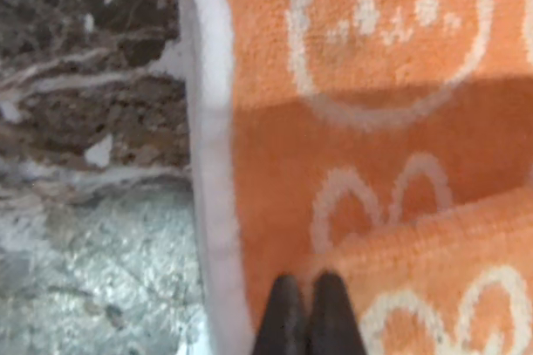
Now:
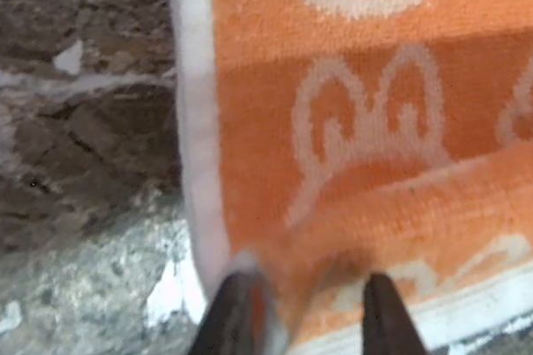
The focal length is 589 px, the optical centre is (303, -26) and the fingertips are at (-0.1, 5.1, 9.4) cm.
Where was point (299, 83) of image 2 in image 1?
[315, 196]
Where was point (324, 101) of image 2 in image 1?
[341, 216]
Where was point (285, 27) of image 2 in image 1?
[300, 140]
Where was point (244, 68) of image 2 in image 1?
[261, 178]
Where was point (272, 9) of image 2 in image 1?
[288, 123]
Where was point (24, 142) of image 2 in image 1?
[54, 230]
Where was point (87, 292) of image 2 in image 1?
out of view
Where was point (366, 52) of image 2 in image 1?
[378, 164]
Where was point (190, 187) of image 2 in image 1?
[210, 268]
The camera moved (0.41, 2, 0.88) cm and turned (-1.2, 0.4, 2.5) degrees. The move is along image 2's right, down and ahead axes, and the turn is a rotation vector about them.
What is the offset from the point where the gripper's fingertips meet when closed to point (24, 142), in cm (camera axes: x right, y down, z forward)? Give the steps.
Same point in image 1: (54, 230)
Lens distortion: small
Corrected for the turn = (54, 230) rotated by (1.2, -0.4, -2.5) degrees = (62, 227)
Parallax in y = 227 - 142 = 85 px
Pixels from centre = 227 - (-26) = 253 px
Depth = (focal length * move down - pixels from centre * move ahead) / parallax = (589 * 2 - 253 * 0.88) / 85 = (1178 - 222.64) / 85 = 955.36 / 85 = 11.2 cm
Right of the camera: about -5.3 cm
Down from the camera: about 3.0 cm
Offset = (right, down, depth) - fingertips = (-5.3, 3.0, 11.2) - (-0.1, 5.1, 9.4) = (-5.2, -2.1, 1.8) cm
Would the fingertips close on that exact spot? no
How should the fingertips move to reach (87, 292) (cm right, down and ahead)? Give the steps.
Same point in image 1: out of view, so can't triangulate
Depth by eye: about 12.8 cm
Right of the camera: about -4.7 cm
Down from the camera: about 6.5 cm
Offset = (right, down, depth) - fingertips = (-4.7, 6.5, 12.8) - (-0.1, 5.1, 9.4) = (-4.6, 1.4, 3.4) cm
Would the fingertips close on that exact spot? no
